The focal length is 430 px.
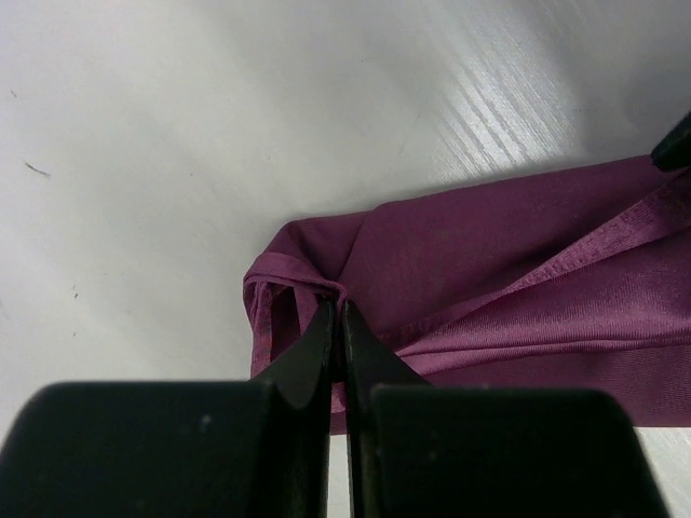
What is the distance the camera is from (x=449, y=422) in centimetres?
2.9

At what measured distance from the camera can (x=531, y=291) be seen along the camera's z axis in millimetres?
144

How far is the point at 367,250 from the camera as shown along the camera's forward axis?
0.152 m

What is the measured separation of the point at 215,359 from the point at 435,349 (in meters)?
0.099

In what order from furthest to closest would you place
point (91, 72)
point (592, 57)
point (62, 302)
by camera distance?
point (62, 302) > point (91, 72) > point (592, 57)

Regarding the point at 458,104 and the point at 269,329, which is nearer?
the point at 458,104

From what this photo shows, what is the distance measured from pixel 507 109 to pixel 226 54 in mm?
99

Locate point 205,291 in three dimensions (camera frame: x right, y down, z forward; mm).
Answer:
(-64, 13, 174)

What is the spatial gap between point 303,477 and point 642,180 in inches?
5.35

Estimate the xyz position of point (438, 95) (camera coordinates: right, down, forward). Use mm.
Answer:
(28, -56, 139)

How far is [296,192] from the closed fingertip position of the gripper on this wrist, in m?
0.048

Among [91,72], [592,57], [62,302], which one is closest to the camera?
[592,57]

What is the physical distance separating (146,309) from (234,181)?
0.073 meters

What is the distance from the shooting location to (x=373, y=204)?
0.503 feet

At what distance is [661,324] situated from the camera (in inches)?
5.42

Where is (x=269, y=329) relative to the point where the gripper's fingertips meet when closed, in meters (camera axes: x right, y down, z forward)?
(-0.031, 0.009, 0.014)

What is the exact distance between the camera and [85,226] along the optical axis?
0.558 ft

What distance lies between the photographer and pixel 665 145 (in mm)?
113

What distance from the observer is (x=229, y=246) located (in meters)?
0.166

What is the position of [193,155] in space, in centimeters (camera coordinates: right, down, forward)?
(-6.2, -4.0, 15.5)

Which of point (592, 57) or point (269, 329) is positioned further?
point (269, 329)

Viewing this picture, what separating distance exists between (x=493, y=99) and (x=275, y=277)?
0.097 metres

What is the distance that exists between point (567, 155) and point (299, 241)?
0.098 m

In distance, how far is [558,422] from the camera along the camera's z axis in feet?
0.097

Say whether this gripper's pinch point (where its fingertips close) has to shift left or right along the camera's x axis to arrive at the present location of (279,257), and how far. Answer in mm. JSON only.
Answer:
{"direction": "left", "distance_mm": 24}

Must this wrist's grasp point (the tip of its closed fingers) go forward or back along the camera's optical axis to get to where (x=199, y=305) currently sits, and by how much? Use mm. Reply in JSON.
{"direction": "forward", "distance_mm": 27}
